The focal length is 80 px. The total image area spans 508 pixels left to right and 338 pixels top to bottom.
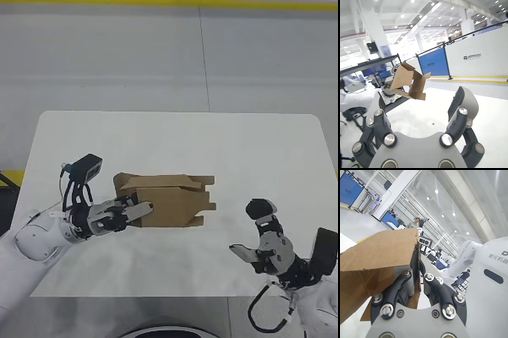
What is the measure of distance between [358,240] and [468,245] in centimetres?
248.4

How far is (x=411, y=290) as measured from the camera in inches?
3.72

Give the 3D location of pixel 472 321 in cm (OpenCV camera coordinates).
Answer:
(18.2, 25.2, 30.5)

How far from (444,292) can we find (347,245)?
0.67 meters

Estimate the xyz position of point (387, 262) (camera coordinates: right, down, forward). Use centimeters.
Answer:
(-3.1, 0.7, 6.9)

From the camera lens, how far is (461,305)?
66mm

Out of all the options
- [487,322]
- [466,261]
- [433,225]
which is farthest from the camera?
[433,225]

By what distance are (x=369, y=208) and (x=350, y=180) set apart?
245.0 centimetres

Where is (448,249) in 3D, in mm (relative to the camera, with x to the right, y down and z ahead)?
(1857, -369, 6673)

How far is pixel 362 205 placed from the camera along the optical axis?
161.31 inches

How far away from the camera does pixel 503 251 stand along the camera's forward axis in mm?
267

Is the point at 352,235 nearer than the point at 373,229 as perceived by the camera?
Yes

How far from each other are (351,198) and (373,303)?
15.886ft

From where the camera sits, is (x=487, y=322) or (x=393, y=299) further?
(x=487, y=322)

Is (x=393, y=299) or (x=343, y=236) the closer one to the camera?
(x=393, y=299)

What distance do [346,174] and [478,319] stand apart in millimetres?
4188

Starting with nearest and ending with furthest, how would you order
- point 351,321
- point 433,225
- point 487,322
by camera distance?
1. point 351,321
2. point 487,322
3. point 433,225

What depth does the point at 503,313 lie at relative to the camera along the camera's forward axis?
0.23 m

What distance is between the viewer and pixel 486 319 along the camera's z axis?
0.27 meters

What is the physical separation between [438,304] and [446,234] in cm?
696.0

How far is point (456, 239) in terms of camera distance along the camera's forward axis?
261.86 inches

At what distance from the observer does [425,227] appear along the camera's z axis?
6.71 metres

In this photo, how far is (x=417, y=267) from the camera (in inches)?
4.77
